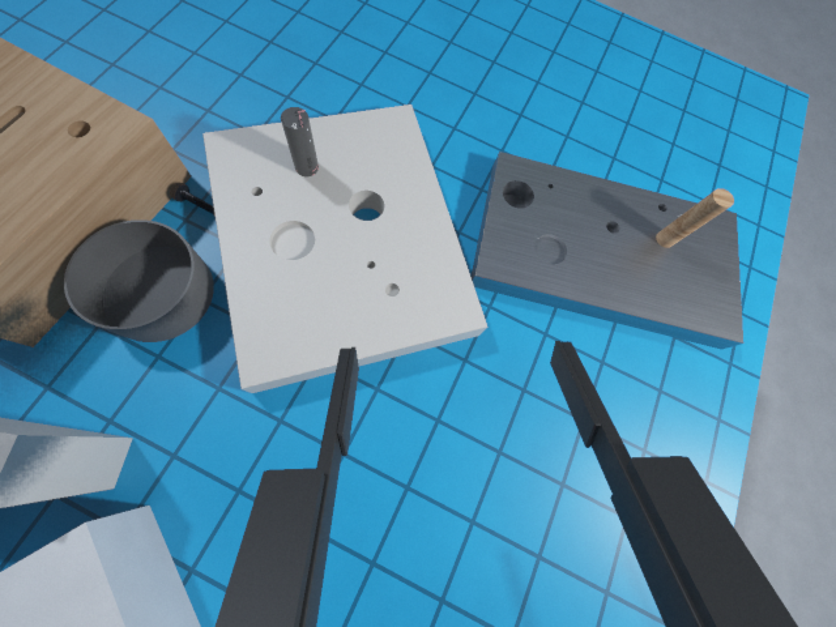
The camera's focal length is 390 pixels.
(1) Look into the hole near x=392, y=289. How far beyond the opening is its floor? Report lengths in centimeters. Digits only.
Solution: 0.5
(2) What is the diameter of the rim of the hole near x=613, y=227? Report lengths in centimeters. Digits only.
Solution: 1.1
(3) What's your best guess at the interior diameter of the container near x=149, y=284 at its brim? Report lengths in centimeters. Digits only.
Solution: 7.3
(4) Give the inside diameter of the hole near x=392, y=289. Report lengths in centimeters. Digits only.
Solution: 1.0
